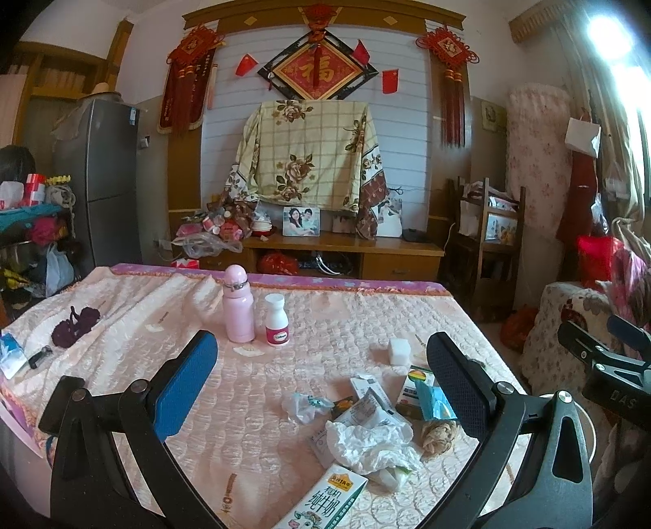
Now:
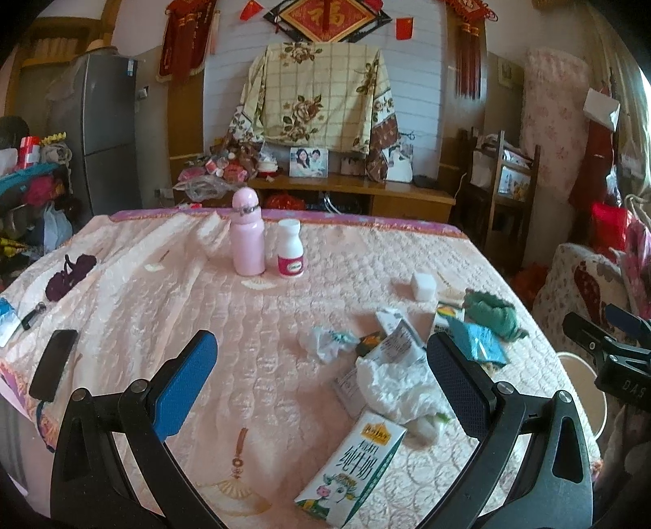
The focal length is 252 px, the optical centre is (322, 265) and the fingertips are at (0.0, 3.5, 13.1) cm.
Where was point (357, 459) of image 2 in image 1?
[323, 501]
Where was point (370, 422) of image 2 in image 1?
[336, 473]
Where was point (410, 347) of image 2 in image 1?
[374, 412]
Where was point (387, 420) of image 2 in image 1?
[351, 471]
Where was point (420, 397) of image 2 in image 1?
[380, 454]
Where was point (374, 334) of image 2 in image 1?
[347, 399]
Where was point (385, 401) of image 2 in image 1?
[348, 456]
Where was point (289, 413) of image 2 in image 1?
[271, 463]
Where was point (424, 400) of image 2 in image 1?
[383, 456]
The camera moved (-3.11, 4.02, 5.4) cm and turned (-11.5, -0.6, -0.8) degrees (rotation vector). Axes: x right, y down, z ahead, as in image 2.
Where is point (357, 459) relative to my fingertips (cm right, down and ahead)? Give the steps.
Match in image 1: (323, 501)
Lens distortion: too large to triangulate
Estimated depth ≈ 17.0 cm
Right of the camera ≈ 3.1 cm
Down from the camera ≈ 17.0 cm
From the fingertips = (right, down, depth) − fingertips = (3.1, 17.0, 17.0) − (0.0, 3.5, 13.1) = (3.1, 13.5, 3.9) cm
Between the fingers? no
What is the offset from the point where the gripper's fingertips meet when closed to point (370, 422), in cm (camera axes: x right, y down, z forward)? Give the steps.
Match in image 1: (336, 473)
Lens distortion: too large to triangulate
Estimated depth ≈ 20.3 cm
Right of the camera ≈ 4.6 cm
Down from the camera ≈ 15.0 cm
From the fingertips = (right, down, depth) − fingertips = (4.6, 15.0, 20.3) − (0.0, 3.5, 13.1) = (4.6, 11.5, 7.2) cm
Between the fingers? no
